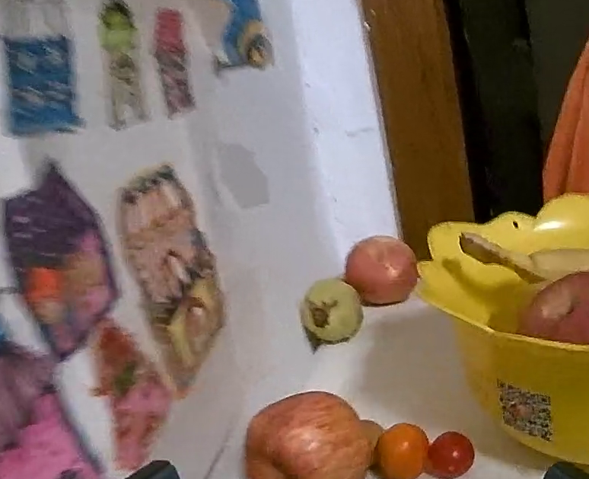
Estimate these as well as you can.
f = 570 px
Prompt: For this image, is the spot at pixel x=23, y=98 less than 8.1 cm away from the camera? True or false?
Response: false

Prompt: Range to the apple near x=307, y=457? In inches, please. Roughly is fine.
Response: 10 in

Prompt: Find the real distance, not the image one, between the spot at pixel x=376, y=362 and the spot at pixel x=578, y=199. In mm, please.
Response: 194 mm

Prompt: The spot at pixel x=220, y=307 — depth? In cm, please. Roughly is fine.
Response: 32 cm

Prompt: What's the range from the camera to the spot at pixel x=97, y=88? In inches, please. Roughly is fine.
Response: 9 in

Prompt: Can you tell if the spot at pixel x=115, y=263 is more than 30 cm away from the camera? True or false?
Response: false

